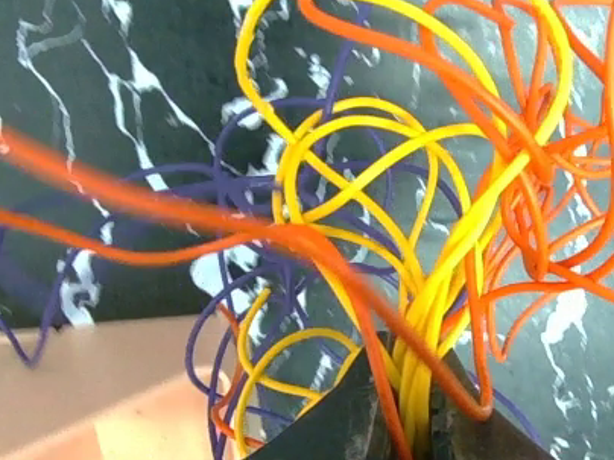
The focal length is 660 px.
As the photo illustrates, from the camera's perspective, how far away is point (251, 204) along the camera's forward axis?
0.768 feet

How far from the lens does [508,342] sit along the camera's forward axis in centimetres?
23.0

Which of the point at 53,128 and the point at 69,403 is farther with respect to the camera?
the point at 53,128

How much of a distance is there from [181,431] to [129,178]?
0.317 feet

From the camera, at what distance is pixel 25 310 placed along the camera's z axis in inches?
9.82

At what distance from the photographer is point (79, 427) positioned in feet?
0.602

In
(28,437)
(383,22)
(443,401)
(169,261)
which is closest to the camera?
(443,401)

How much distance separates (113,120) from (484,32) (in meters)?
0.125

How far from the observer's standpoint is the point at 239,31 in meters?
0.219

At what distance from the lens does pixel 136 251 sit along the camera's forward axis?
0.241 metres

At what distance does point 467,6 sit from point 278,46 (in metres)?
0.062

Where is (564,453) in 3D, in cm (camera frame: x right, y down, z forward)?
(10.7, 9.3, 25.6)

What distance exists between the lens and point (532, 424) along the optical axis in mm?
253

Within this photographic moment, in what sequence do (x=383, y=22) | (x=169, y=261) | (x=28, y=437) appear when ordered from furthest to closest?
(x=169, y=261) > (x=383, y=22) > (x=28, y=437)

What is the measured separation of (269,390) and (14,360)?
0.086m

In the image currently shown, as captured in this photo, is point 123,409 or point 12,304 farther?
point 12,304

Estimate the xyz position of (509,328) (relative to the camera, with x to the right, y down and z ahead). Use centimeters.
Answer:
(7.7, 3.7, 23.9)

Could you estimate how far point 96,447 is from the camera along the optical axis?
259 mm

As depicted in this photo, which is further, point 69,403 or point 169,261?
point 169,261

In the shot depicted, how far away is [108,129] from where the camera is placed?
0.757 feet

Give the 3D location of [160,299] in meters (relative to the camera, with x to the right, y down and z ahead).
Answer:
(-0.051, 0.025, 0.246)

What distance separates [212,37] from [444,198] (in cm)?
9.3

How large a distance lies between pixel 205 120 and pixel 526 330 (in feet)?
0.456
